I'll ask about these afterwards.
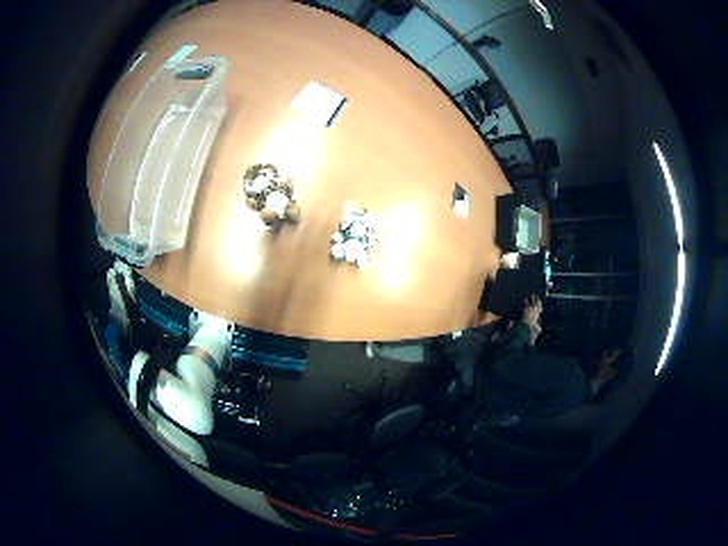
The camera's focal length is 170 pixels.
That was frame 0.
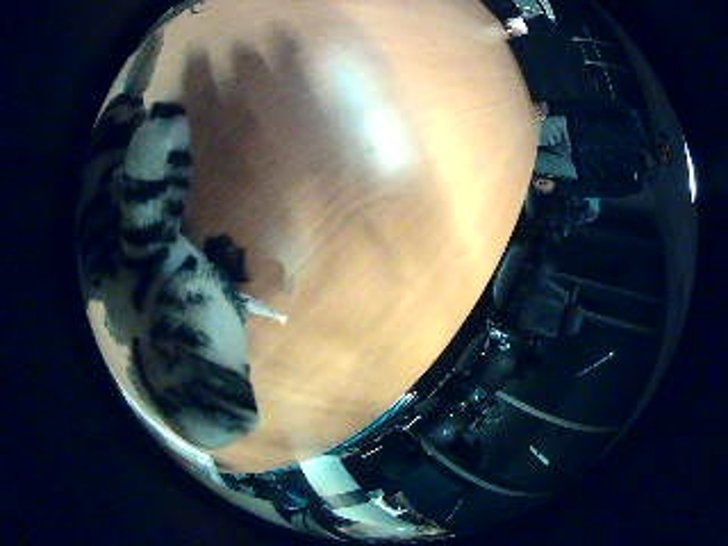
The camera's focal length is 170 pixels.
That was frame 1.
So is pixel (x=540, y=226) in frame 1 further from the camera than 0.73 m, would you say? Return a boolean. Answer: True
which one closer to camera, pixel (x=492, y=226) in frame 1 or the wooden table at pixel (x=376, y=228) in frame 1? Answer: The wooden table at pixel (x=376, y=228) in frame 1
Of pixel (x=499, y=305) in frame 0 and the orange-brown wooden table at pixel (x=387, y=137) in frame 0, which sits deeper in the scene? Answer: Pixel (x=499, y=305) in frame 0
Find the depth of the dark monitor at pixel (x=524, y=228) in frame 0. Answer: 1.190 m
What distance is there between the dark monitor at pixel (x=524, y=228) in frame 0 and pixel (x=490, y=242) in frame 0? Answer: 0.490 m
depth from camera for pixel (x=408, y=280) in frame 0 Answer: 0.622 m
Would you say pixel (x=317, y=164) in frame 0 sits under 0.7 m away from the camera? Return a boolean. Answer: True
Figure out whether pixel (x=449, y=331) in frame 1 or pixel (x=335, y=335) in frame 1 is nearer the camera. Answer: Pixel (x=335, y=335) in frame 1
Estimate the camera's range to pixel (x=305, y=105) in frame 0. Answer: 0.427 m
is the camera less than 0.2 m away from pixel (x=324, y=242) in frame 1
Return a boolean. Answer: True
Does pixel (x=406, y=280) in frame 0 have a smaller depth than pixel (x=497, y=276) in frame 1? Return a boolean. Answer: True
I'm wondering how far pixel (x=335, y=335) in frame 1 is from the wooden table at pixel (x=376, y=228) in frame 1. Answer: 0.087 m
